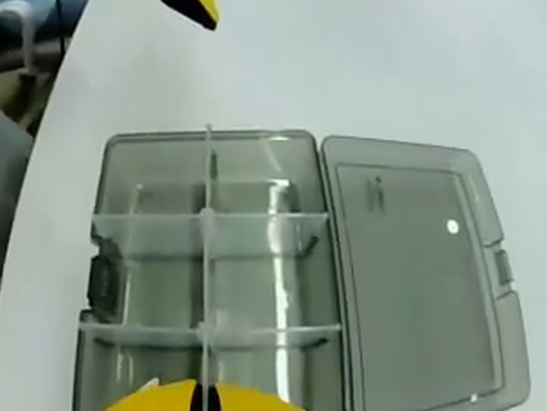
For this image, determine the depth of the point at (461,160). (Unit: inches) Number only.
9.0
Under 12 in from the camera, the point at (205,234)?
Yes.
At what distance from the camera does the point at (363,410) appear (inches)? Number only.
6.0
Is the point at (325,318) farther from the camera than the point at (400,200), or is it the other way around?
point at (400,200)
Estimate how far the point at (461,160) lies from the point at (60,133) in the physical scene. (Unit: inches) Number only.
11.2
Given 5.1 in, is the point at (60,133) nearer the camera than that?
No.
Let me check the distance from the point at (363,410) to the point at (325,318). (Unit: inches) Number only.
2.0
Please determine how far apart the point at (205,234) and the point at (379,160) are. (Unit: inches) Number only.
4.4
